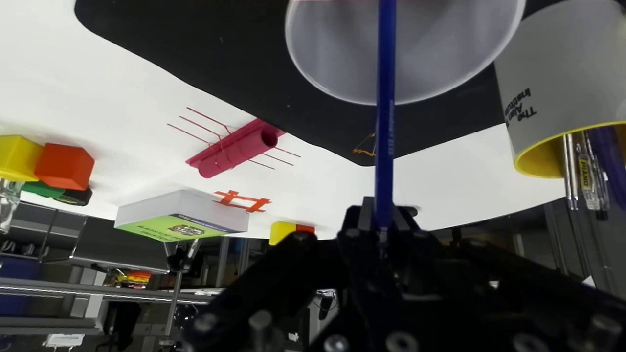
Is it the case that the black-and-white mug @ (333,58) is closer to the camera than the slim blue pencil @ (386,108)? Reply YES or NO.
NO
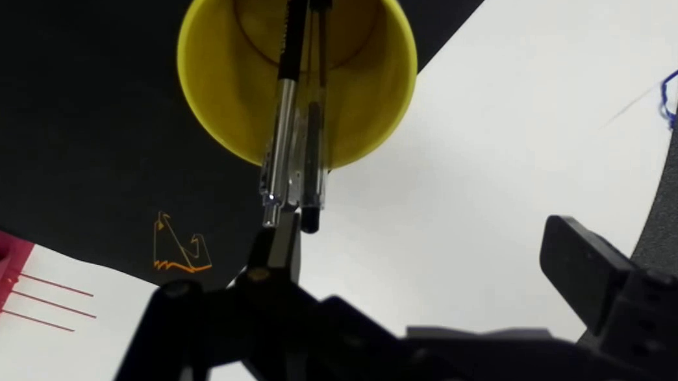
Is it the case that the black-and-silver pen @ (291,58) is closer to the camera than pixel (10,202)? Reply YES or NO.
YES
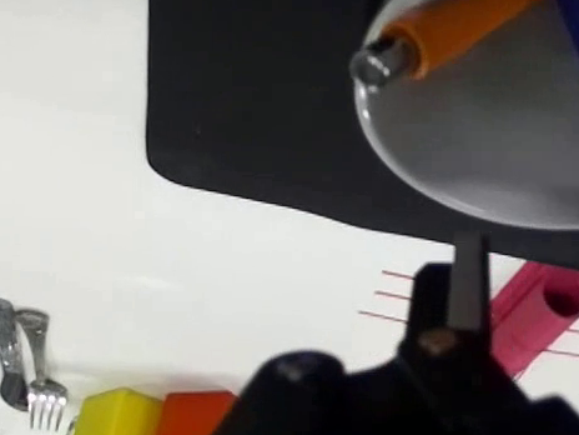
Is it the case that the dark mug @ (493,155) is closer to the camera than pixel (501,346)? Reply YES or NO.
YES
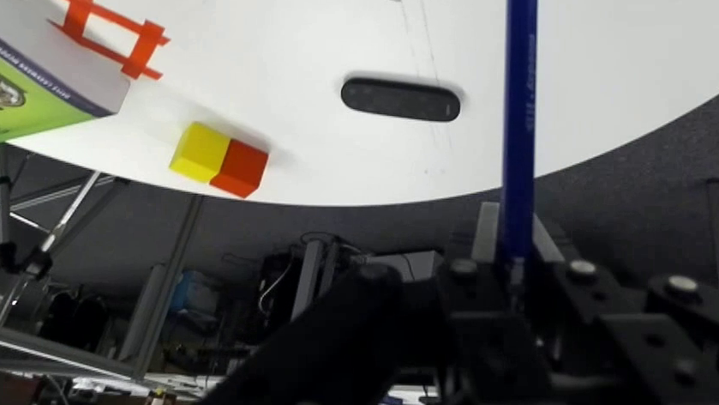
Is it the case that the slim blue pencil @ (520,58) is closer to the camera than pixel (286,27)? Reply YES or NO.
YES
